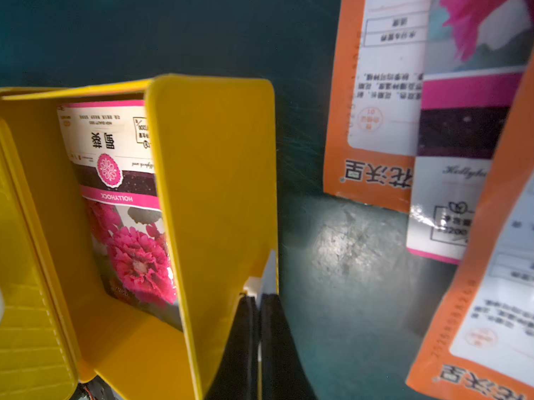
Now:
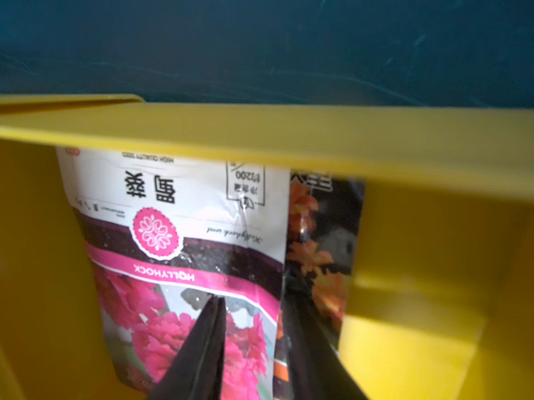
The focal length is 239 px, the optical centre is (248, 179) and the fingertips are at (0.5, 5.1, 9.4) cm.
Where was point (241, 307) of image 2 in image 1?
[159, 218]
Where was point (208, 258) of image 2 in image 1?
[136, 183]
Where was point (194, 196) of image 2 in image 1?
[123, 143]
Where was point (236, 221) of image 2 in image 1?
[144, 157]
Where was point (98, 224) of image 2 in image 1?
[81, 168]
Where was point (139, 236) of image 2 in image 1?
[101, 172]
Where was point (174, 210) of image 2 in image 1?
[114, 153]
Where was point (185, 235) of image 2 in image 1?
[122, 169]
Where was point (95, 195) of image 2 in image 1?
[79, 149]
